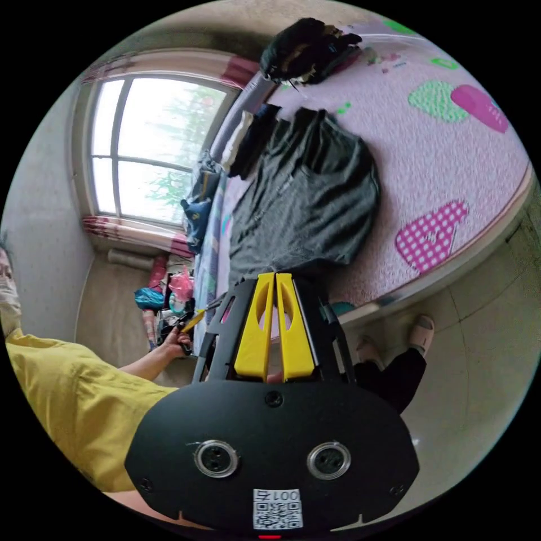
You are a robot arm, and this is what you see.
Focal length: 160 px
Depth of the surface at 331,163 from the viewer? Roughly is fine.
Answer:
0.24m from the camera.
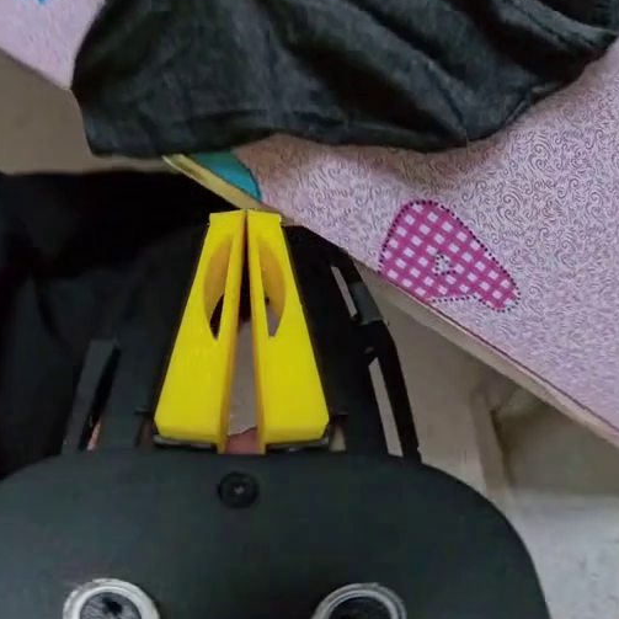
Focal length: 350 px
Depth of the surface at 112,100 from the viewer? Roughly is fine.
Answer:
0.17m from the camera.
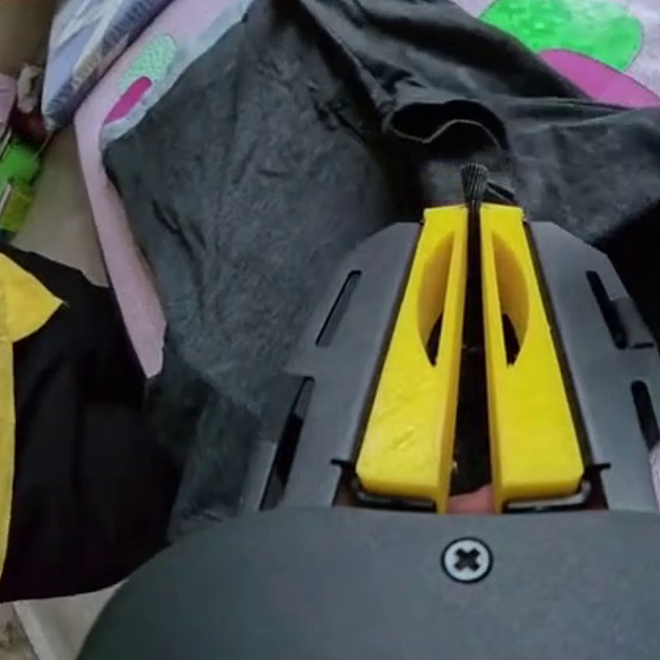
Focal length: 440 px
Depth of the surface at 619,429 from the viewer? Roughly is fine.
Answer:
0.06m from the camera.
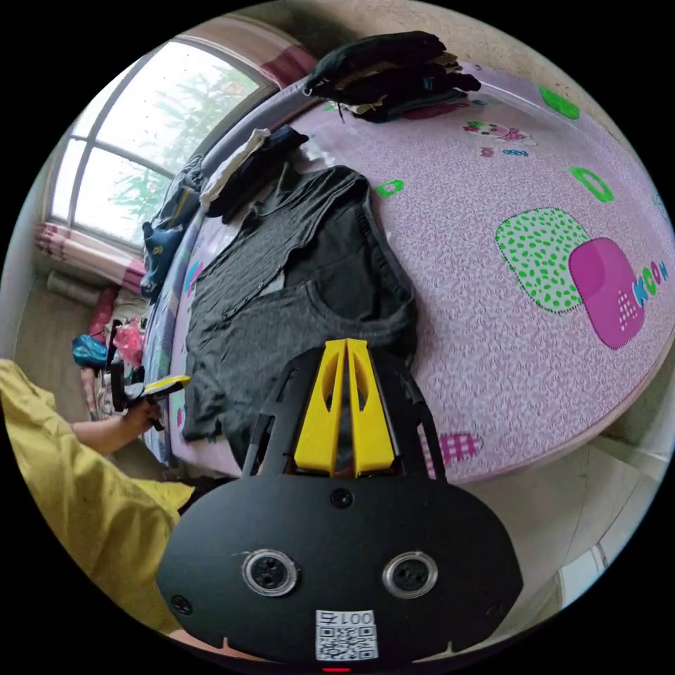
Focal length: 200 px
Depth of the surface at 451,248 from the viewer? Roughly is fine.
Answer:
0.17m from the camera.
